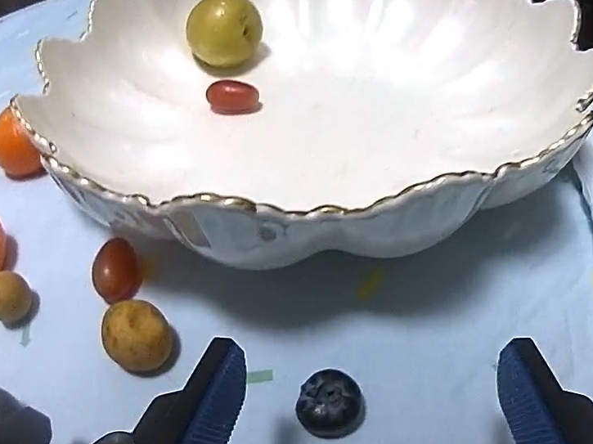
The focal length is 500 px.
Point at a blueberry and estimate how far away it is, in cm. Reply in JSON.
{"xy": [330, 404], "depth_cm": 14.9}
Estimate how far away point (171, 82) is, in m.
0.286
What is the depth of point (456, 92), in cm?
28.2
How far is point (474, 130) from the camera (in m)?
0.257
